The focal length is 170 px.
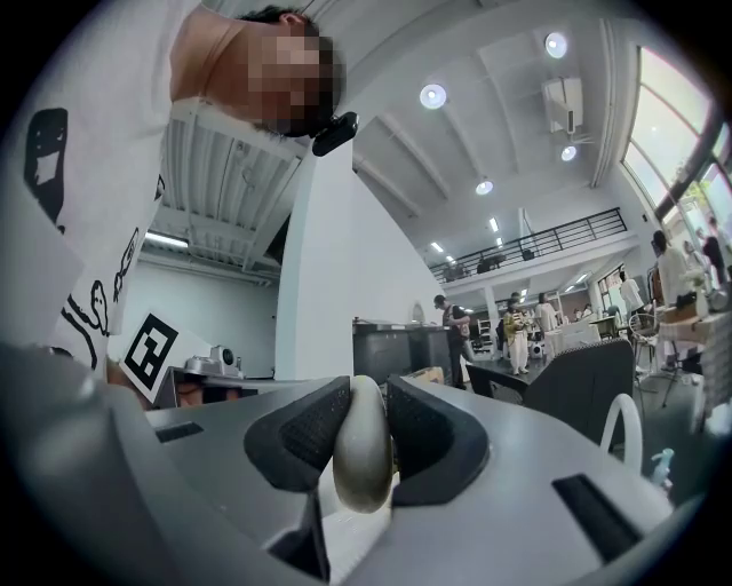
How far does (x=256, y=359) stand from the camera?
9.827 feet

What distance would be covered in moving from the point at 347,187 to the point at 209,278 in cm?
356.0

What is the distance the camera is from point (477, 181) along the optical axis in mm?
4233

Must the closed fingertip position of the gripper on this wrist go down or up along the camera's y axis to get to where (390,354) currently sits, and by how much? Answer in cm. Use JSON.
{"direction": "down", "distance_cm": 34.6}

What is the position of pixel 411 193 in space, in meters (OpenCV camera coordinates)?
(1.414, -3.139, 5.007)

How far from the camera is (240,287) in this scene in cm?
313.1

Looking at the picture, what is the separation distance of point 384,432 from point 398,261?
269.7 cm

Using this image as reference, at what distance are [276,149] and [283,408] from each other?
1756 millimetres

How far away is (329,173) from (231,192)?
1.764m

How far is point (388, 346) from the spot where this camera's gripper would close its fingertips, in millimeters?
1019

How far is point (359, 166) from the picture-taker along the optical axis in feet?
13.281

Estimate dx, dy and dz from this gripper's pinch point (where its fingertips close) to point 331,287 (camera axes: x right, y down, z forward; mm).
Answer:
(-130, -70, 544)

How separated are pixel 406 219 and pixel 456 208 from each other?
1.782m

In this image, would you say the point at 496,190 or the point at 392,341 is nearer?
the point at 392,341

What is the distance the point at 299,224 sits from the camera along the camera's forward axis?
0.683m

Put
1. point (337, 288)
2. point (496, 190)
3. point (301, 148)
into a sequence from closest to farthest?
point (337, 288)
point (301, 148)
point (496, 190)

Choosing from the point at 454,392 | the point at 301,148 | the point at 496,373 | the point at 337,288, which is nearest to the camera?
the point at 454,392

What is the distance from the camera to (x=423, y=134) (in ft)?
10.394

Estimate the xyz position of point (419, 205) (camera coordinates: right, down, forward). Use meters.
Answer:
(1.802, -2.995, 5.470)

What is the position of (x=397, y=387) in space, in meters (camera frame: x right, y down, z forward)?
(0.018, 0.056, 0.093)

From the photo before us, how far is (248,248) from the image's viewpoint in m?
2.431

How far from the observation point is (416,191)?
16.082 ft

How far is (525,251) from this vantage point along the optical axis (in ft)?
12.928

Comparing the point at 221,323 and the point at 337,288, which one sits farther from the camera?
the point at 221,323

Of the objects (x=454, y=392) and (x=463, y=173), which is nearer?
(x=454, y=392)

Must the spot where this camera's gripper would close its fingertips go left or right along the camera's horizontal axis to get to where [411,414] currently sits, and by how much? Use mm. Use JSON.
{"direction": "right", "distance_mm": 30}

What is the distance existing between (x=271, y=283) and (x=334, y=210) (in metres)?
3.232
